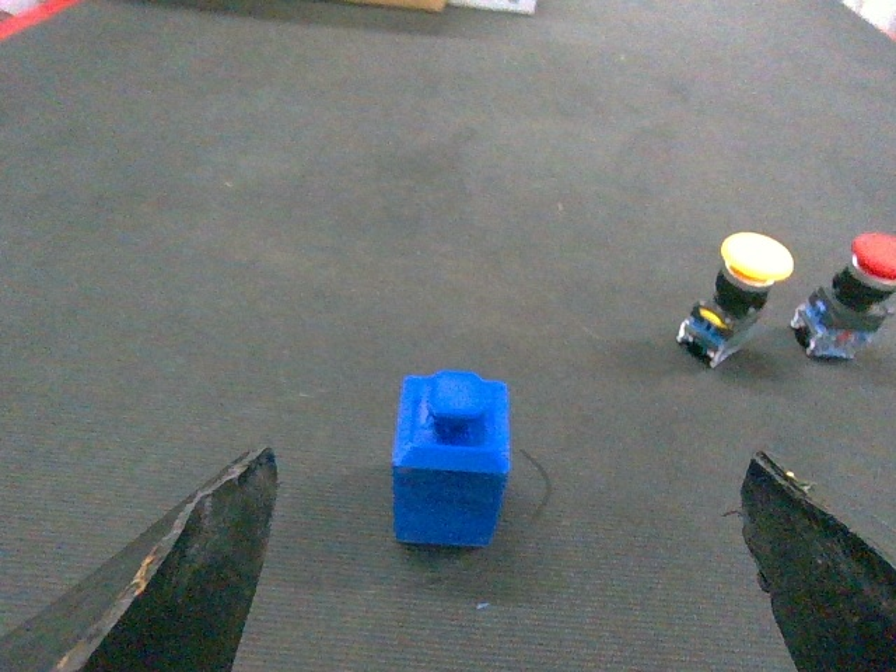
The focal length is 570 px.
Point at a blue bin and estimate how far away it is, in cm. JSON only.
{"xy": [452, 433], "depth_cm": 22.0}
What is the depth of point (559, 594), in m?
0.254
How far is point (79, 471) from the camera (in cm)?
28.0
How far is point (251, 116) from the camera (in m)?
0.575
